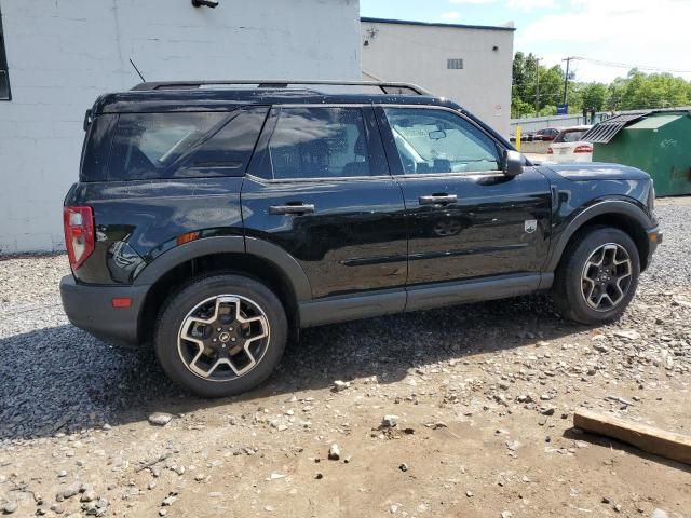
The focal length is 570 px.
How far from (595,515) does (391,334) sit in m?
2.26

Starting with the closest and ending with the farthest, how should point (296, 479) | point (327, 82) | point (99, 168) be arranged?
point (296, 479) → point (99, 168) → point (327, 82)

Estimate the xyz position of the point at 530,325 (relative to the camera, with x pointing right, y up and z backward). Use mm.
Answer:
(1527, -547, -4711)

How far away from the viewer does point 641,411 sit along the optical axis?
336 cm

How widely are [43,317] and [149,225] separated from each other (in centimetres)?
254

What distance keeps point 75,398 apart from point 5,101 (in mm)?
5739

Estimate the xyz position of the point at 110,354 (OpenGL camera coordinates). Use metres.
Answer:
(-1.75, -0.71, -4.27)

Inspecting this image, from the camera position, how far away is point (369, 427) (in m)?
3.27

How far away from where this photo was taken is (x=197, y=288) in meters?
3.46

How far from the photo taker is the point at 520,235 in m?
4.21

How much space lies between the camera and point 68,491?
8.95ft

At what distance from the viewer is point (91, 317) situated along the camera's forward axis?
341 cm

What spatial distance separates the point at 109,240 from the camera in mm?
3307

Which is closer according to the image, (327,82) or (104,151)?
(104,151)

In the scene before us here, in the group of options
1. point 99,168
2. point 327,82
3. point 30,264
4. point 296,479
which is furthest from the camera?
point 30,264

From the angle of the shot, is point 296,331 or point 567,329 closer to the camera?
point 296,331

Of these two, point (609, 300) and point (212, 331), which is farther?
point (609, 300)

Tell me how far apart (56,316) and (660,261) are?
250 inches

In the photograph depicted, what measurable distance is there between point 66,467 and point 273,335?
4.41 feet

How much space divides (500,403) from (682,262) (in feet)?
13.6

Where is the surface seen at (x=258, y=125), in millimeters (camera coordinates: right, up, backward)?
(-558, 856, -3670)

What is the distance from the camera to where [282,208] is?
11.7 ft

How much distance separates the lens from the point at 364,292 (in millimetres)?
3859
